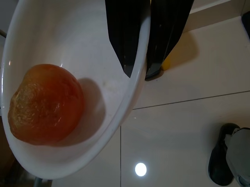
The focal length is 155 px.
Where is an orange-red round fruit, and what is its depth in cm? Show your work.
Location: (46, 103)
Opposite edges: (17, 90), (77, 124)
Size in pixels = √((77 − 17)² + (124 − 90)²) = 69 px
Physical size ≈ 5.1 cm
Distance = focal length × physical size / size in pixels = 155 × 5.1 / 69 = 11.5 cm
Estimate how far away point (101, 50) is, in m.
0.14
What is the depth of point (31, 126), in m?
0.11
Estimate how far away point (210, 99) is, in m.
0.61
